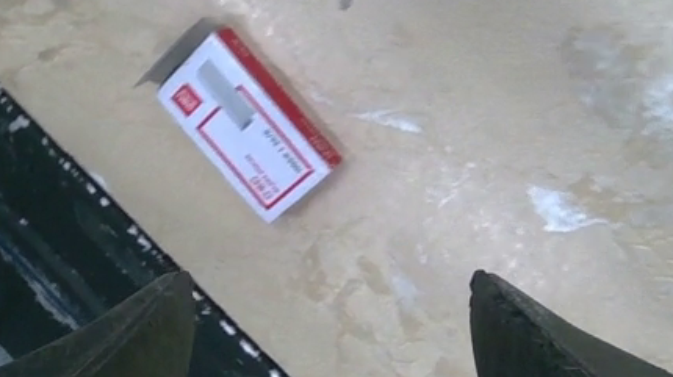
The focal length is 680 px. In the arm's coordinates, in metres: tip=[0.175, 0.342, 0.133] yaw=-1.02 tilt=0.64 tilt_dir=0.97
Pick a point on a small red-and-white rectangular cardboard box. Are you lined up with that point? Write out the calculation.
Small red-and-white rectangular cardboard box: pixel (230, 105)
Where the gripper would land if lowered straight down: (419, 202)
Error right in the picture ≈ -0.070 m
Error up in the picture ≈ 0.037 m
Picture right, in the arm's axes = (cos(yaw), sin(yaw)) = (cos(-1.02), sin(-1.02)) = (0.523, -0.852)
Picture up, in the arm's axes = (-sin(yaw), cos(yaw)) = (0.852, 0.523)
Move = error right × picture right + error up × picture up = -0.070 × (0.523, -0.852) + 0.037 × (0.852, 0.523) = (-0.005, 0.079) m
Target = tip + move = (0.175, 0.342) + (-0.005, 0.079) = (0.170, 0.421) m
Length of the move = √((-0.005)² + 0.079²) = 0.079 m
Lined up (within 0.02 m)? 0.079 ≥ 0.02, so no
